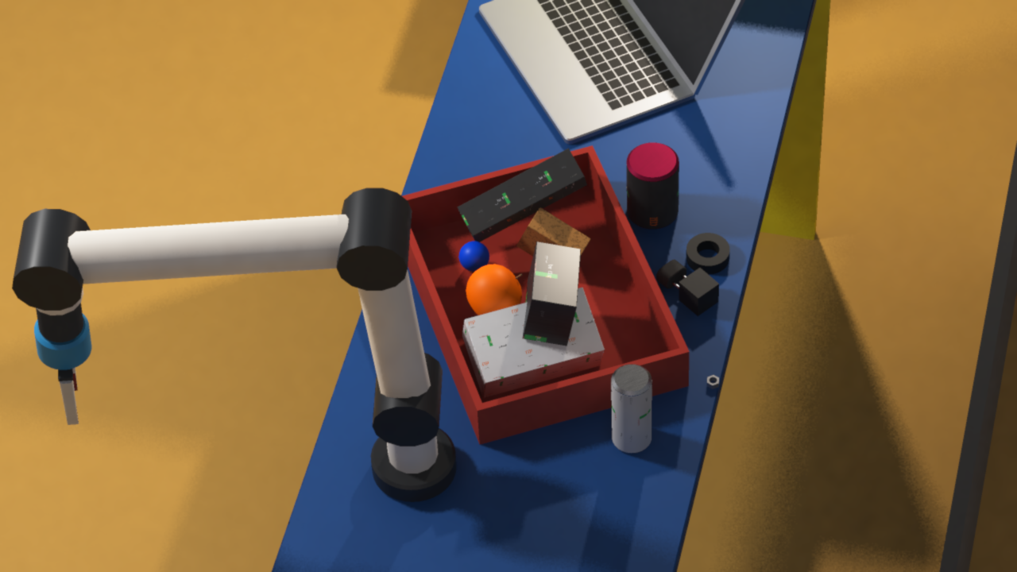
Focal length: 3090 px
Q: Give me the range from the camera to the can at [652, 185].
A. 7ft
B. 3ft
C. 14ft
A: C
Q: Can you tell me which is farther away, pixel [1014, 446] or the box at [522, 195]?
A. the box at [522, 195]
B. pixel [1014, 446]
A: B
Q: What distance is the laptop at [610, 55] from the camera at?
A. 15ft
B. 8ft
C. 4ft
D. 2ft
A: A
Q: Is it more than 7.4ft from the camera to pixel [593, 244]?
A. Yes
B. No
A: A
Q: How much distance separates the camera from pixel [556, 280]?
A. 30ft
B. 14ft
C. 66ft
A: B
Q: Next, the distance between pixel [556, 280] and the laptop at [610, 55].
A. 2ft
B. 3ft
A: A
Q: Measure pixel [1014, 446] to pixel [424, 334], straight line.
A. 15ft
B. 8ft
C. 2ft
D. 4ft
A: D
